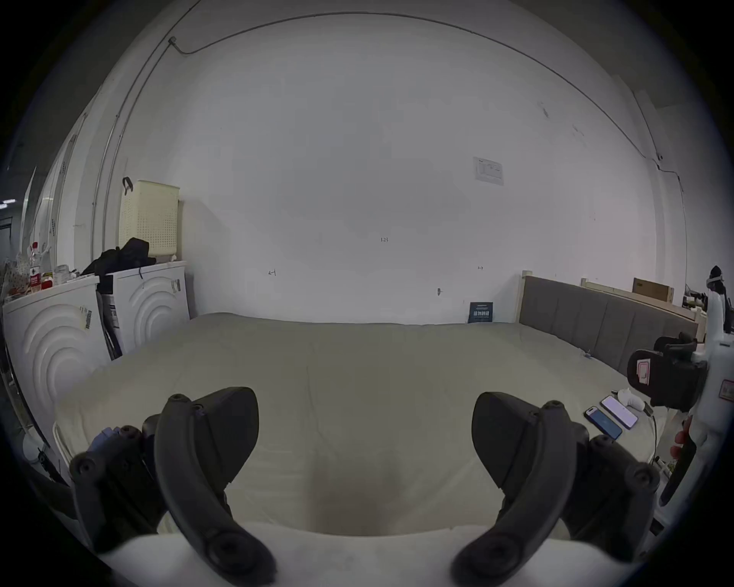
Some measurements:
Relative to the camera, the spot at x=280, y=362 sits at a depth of 68.3 cm.
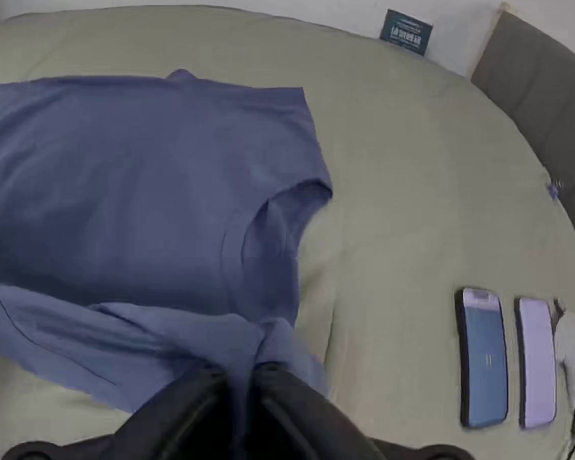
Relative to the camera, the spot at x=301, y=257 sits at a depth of 26.8 cm.
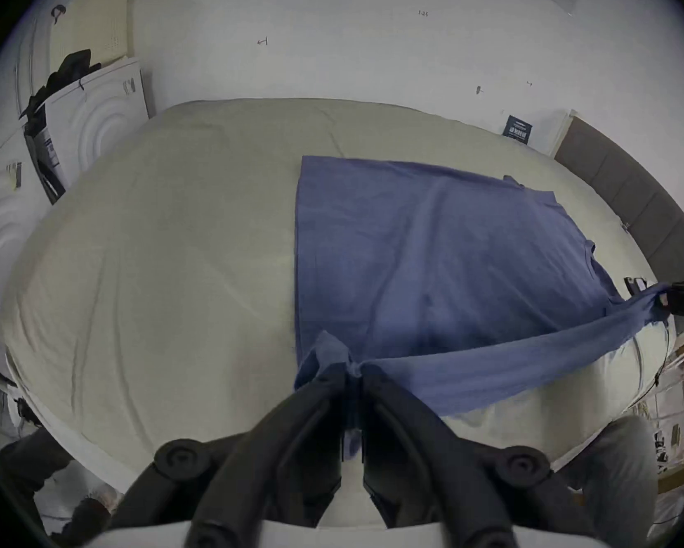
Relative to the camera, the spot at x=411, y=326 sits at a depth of 21.6 cm.
